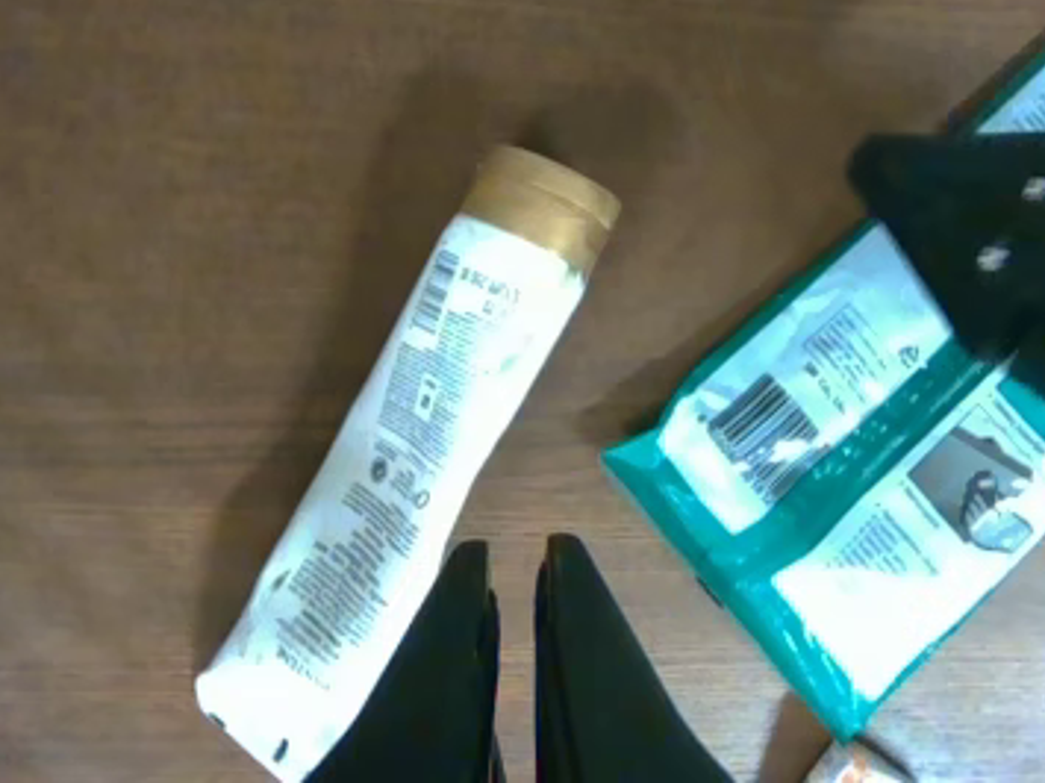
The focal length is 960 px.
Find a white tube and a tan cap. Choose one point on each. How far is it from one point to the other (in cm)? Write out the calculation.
White tube: pixel (284, 684), depth ≈ 29.2 cm
Tan cap: pixel (534, 195), depth ≈ 29.2 cm
Gap in the image plane ≈ 16.8 cm
Depth gap = 29.2 - 29.2 = 0.0 cm
Total distance = √(gap in the image plane² + depth gap²) = √(16.8² + 0.0²) = 16.8 cm
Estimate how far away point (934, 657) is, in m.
0.356
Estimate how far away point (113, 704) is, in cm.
31.4
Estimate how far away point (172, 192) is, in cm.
32.0
